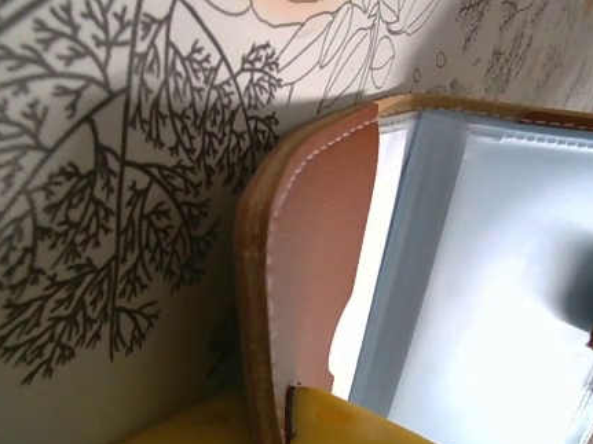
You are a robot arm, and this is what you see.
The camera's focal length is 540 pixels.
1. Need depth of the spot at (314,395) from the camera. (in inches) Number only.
3.4
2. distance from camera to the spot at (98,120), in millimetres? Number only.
51
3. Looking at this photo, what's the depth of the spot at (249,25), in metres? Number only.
0.065
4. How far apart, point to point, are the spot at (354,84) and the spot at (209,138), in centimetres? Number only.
3.7
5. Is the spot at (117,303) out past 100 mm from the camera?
No.
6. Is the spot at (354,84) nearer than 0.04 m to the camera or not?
No.
